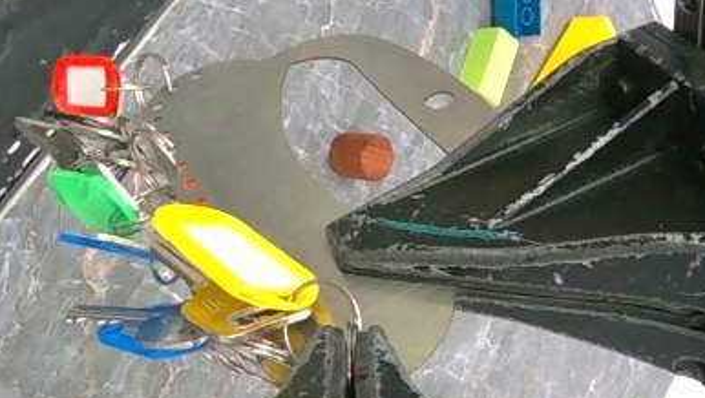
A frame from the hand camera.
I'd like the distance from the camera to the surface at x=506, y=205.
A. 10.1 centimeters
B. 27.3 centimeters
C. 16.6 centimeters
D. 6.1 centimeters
C.
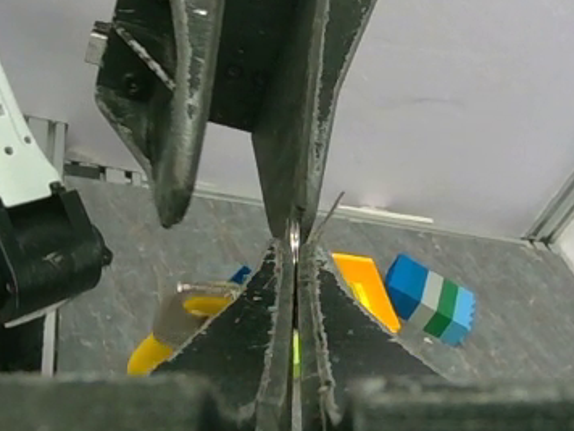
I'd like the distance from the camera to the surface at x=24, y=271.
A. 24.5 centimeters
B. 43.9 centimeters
B.
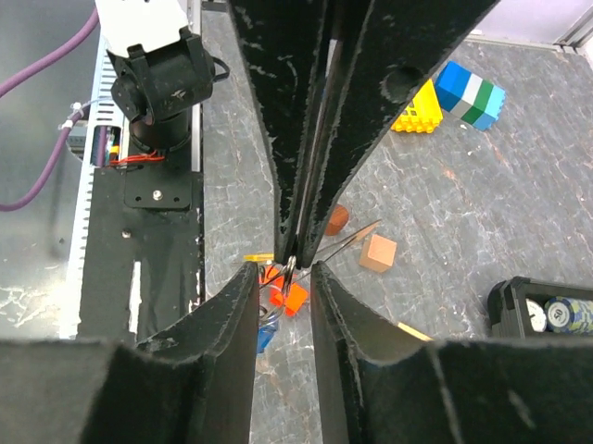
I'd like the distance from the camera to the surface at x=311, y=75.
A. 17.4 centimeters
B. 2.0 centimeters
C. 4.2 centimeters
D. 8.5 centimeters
D.
